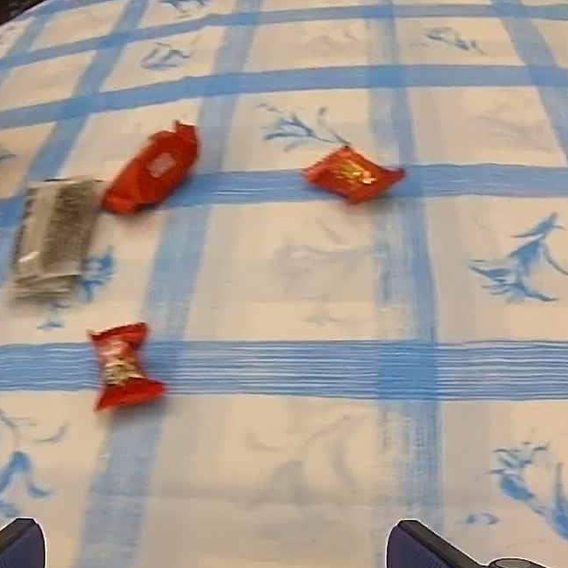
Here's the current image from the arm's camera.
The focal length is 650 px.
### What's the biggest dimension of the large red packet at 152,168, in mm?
65 millimetres

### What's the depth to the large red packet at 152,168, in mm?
344 millimetres

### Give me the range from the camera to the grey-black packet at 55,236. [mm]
330 millimetres

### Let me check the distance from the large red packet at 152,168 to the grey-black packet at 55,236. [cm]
6.5 centimetres

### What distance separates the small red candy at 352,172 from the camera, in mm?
315 millimetres

